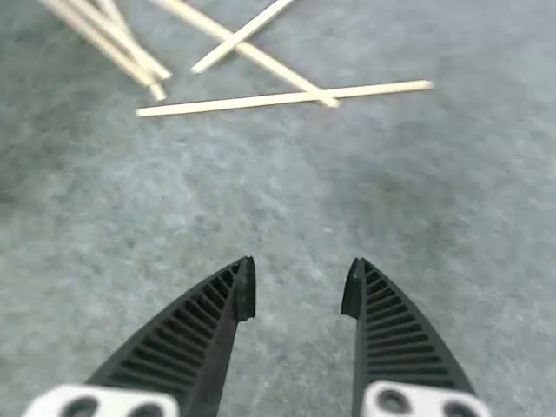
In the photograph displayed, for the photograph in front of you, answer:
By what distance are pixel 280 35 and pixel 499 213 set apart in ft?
0.663

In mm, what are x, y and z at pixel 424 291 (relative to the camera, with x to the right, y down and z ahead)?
(106, 61, 279)

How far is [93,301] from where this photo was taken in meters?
0.242

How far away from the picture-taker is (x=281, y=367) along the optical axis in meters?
0.262

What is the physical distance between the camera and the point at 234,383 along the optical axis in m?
0.258

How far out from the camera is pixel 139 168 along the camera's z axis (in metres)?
0.247

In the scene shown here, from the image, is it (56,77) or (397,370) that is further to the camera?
(56,77)

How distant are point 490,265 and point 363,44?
0.599 feet

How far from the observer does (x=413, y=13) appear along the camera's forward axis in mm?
275

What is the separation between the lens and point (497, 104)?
28.1 cm

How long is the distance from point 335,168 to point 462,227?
104 mm

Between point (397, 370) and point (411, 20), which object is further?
point (411, 20)

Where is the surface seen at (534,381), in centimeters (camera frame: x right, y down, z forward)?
(19.6, 13.3, 29.5)

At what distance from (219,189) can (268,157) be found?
0.126ft

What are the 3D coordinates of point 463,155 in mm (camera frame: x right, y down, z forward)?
(135, -36, 283)

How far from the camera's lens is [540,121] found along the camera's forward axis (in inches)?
11.17

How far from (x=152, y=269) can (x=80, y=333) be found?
0.057m

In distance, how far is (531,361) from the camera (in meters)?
0.295

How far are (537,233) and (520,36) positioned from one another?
144 mm

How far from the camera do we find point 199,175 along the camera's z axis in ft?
0.825
